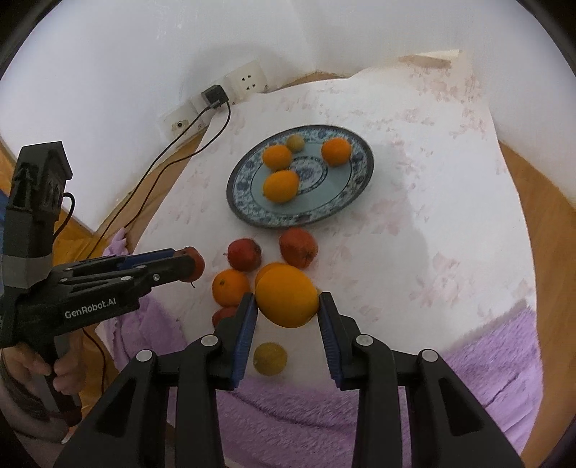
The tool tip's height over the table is 5cm.
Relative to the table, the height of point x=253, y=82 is 5cm.
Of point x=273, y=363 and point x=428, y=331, point x=273, y=363 is higher.
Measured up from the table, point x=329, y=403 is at 2cm.
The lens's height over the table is 17cm.
